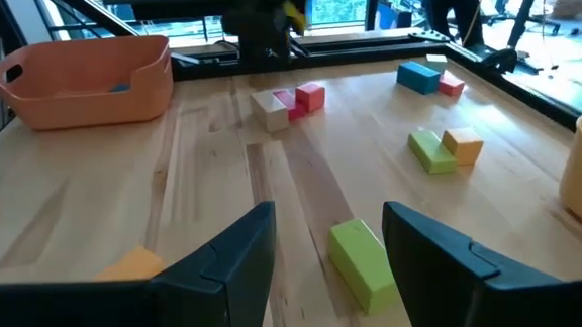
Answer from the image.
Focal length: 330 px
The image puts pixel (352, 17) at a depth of 325.9 centimetres.
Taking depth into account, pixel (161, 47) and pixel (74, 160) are 21.4 centimetres apart.
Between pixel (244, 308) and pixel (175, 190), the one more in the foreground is pixel (244, 308).
